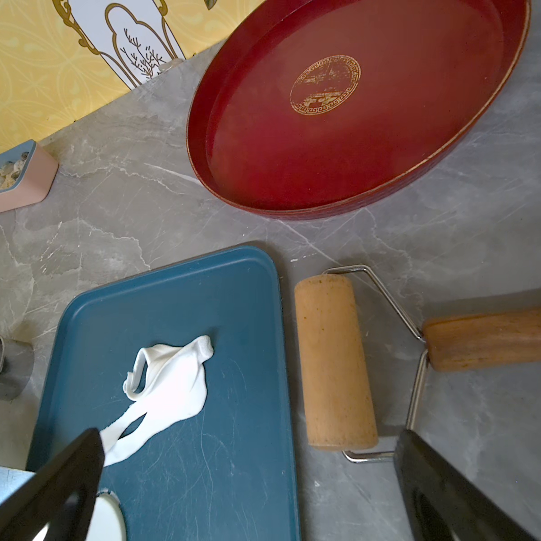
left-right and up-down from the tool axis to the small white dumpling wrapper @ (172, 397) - left 5.9 centimetres, down 10.9 centimetres
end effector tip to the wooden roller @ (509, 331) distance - 15.0 centimetres
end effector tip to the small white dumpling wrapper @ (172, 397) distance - 17.1 centimetres
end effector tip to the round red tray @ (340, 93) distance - 30.4 centimetres
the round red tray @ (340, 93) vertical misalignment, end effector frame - up 10.1 centimetres
